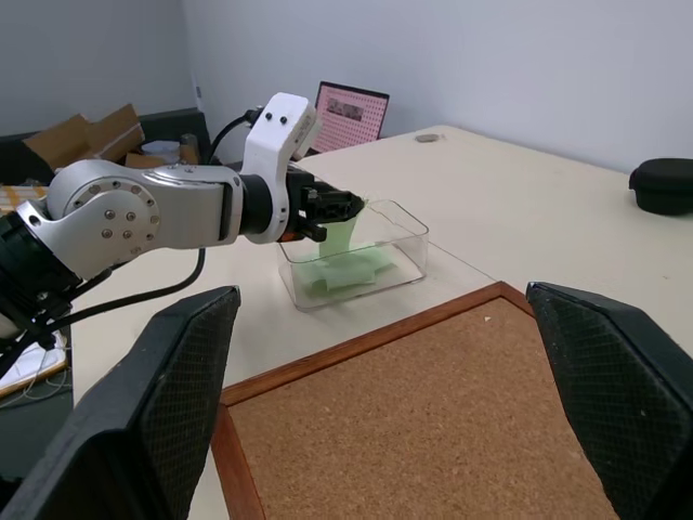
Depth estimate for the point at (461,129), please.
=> Approximately 34.8 in.
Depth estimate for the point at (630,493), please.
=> Approximately 2.6 in.
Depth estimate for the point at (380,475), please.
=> Approximately 9.8 in.
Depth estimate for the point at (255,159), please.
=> Approximately 12.9 in.
